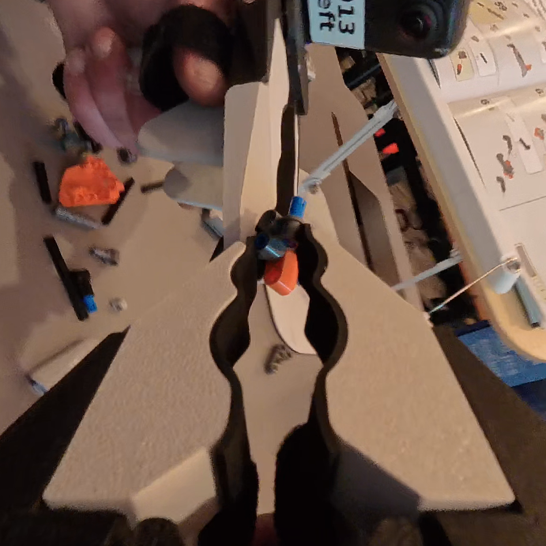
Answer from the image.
How much distance separates the camera from pixel (210,392) (inches)?
The camera is 3.1 inches from pixel (210,392).

Judge whether pixel (341,393) lies more than 2 inches away from the camera. (yes/no)
Yes.

Which sits further from the lens, pixel (219,539) or pixel (478,261)?
Pixel (478,261) is further.

Report the point-to-point distance between pixel (6,494) and pixel (210,392). Measure in inches.
approx 1.2 inches

Give an estimate of the distance between pixel (341,393) and pixel (478,261). Measure in inches.
approx 11.6 inches

depth of pixel (58,520)
Measure in inches.
It's about 2.4 inches away.

Along the viewing direction, how far away is pixel (98,420) (inches)?
Its depth is about 2.9 inches.

Tell me how far into the scene pixel (6,494) sits, measured from the camera. Measure in inches.
Close to 2.5 inches.

